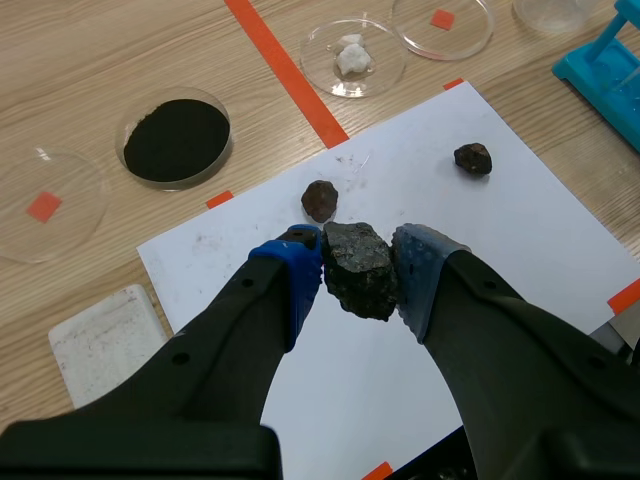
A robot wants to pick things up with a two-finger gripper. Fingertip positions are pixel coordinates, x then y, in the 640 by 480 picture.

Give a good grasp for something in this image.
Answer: [[330, 36], [371, 83]]

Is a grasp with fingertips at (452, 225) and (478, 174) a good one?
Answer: No

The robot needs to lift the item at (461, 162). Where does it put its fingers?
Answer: [[459, 197], [485, 132]]

